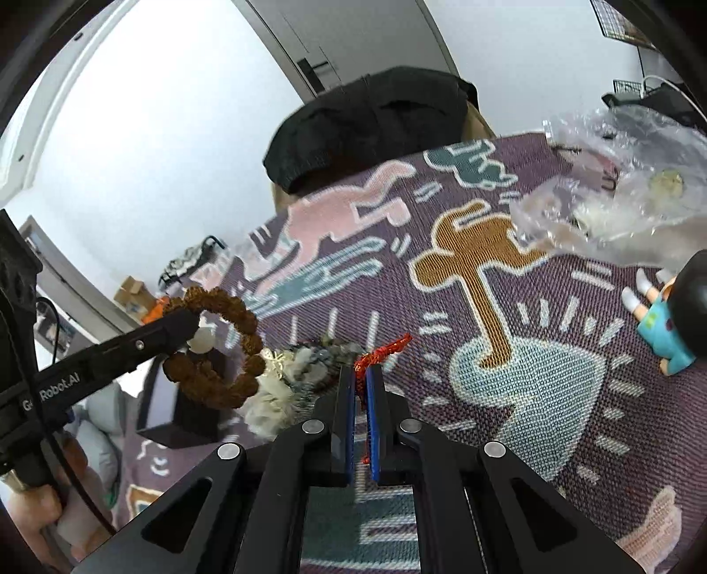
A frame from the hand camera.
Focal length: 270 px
Is point 277,159 at a shallower depth than point 579,308?
No
is point 260,416 nearer to camera compared to point 372,534
No
Q: distance between point 550,470 and point 146,270 (cm)? Roughly is fine.
265 cm
